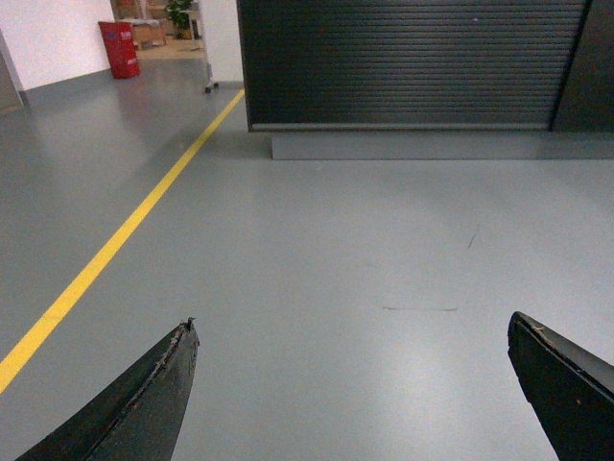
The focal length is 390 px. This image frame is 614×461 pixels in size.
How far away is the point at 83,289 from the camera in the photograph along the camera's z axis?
40.64 inches

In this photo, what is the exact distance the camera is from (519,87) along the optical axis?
157.2 centimetres

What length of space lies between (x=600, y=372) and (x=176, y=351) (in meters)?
0.087

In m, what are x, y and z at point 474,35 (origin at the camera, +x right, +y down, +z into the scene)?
(0.605, -0.785, 1.473)

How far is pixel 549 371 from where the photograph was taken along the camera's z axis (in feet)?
0.272

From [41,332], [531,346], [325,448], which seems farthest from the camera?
[41,332]

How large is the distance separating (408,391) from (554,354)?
73.6cm

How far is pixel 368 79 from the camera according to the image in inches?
61.23

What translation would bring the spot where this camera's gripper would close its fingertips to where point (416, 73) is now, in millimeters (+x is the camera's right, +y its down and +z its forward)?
(392, -688, 1442)

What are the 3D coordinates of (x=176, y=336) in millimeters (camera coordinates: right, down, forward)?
(-33, 23, 91)

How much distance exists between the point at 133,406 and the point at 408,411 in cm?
73.5

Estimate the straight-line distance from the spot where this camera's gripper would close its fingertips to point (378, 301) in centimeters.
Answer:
90.3

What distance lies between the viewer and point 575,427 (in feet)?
0.254

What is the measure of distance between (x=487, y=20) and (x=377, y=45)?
420mm

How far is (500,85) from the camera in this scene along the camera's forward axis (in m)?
1.568

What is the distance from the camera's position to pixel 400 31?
1.468m

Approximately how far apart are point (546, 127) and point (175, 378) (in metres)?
1.939

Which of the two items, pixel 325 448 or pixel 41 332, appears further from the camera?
pixel 41 332

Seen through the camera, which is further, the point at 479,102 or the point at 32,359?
the point at 479,102

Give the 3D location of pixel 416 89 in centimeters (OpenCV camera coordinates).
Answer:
(40.8, -61.1, 157.2)

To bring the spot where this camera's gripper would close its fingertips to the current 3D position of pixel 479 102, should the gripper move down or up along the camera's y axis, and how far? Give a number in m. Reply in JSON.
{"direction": "up", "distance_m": 0.592}

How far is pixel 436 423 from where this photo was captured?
69.3 centimetres

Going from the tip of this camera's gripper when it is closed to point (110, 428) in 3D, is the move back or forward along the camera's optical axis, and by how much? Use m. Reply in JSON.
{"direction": "back", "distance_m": 0.034}

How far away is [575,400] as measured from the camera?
7.7 centimetres

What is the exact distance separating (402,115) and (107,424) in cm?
170.3

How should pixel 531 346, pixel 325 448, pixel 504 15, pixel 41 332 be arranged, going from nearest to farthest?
pixel 531 346
pixel 325 448
pixel 41 332
pixel 504 15

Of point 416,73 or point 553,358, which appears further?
point 416,73
